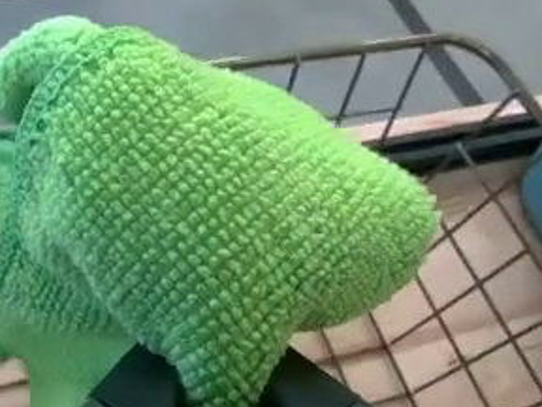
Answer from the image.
### Estimate how far pixel [174, 345] lies from the lime green towel near [189, 204] in the physical scene. I need it in cm. Don't use digits.
two centimetres

### What distance is the lime green towel near [189, 204] from the camera at (cm)? Don't use digits.
nine centimetres

### Camera-to-pixel [12, 6] range (cm)? Don't use digits.
one hundred sixty-one centimetres

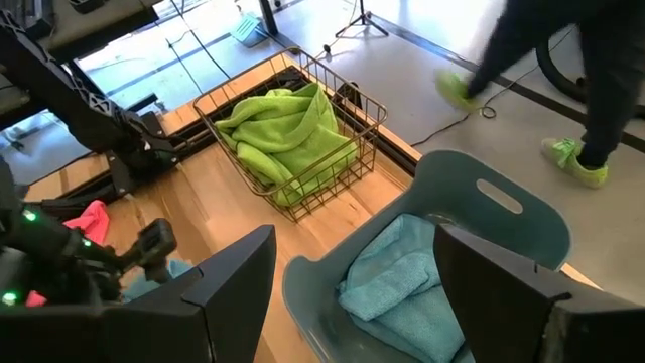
### Estimate how far the tub near [474, 211] lies from pixel [182, 22] in the physical scene. I need it in cm. Don't use digits.
three hundred fifty-two centimetres

### What distance is the tub near [474, 211] from the camera at (cm)? Don't use digits.
forty-three centimetres

### Camera-to-pixel [516, 84] range (cm)? Don't use digits.
one hundred eighty-seven centimetres

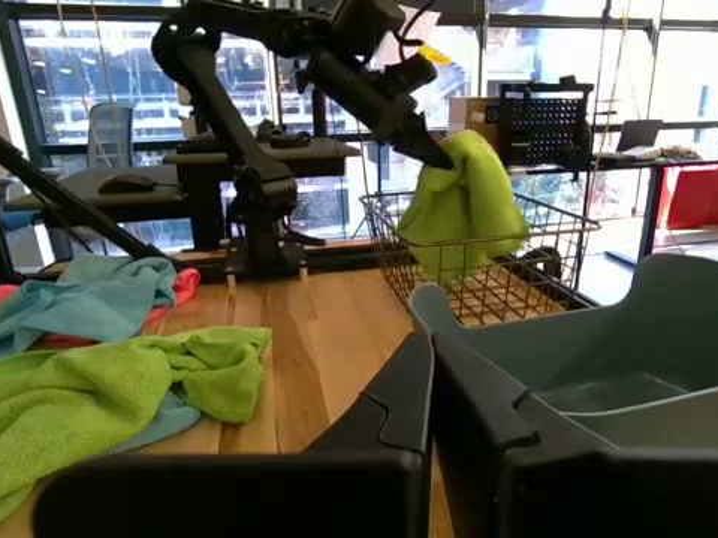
### Estimate how far the towel near [462, 209] lies from pixel [114, 362] in the physical scene. I need it in cm. Don't use digits.
forty-two centimetres

### What distance is the towel near [462, 209] from the camera at (cm)? Don't use digits.
sixty-one centimetres

### Camera-to-pixel [0, 455] range (cm)? Don't use digits.
thirty-four centimetres

